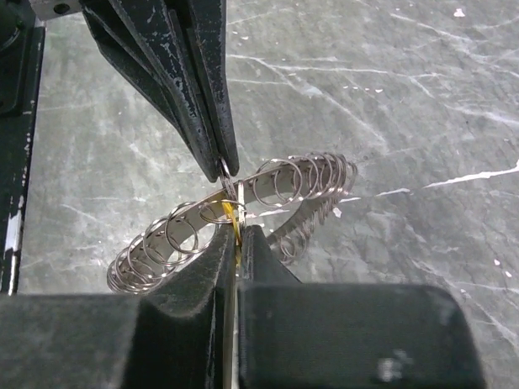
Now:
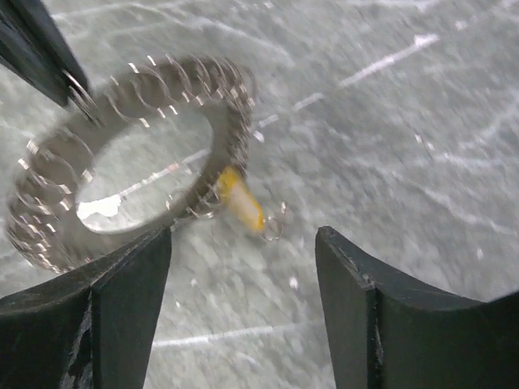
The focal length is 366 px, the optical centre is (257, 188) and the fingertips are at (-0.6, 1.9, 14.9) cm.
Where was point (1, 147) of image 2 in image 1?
[109, 152]
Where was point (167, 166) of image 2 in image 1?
[246, 214]
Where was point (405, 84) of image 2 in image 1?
[496, 204]
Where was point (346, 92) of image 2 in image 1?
[433, 194]
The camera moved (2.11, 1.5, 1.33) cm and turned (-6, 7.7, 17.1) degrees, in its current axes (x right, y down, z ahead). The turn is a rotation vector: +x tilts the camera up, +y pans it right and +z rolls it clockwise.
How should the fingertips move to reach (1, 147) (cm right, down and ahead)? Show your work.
Same point in image 1: (109, 152)
Lens distortion: small, but there's too little parallax to triangulate reliably
Estimated depth ≈ 28.7 cm
Right of the camera ≈ -20.3 cm
Down from the camera ≈ -3.2 cm
From the fingertips = (right, down, depth) - fingertips = (-20.3, -3.2, 28.7) - (-0.6, 1.9, 14.9) = (-19.7, -5.1, 13.8) cm
If I closed now, would that point be between the fingertips? no
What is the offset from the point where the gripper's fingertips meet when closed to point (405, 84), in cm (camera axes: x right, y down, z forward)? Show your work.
Same point in image 1: (496, 204)
Lens distortion: small
Without the rotation = (496, 204) rotated by (6, -7.7, -17.1) degrees = (423, 107)
Disparity in y = 107 - 84 = 23 px
Pixels from centre = 107 - 188 = -81 px
Depth = (focal length * move down - pixels from centre * move ahead) / disparity = (366 * 1.5 - (-81) * 1.33) / 23 = (549 - (-107.73)) / 23 = 656.73 / 23 = 28.6 cm
Right of the camera ≈ 11.7 cm
Down from the camera ≈ -8.2 cm
From the fingertips = (right, down, depth) - fingertips = (11.7, -8.2, 28.6) - (-0.6, 1.9, 14.9) = (12.3, -10.1, 13.7) cm
If I closed now, would that point be between the fingertips? no
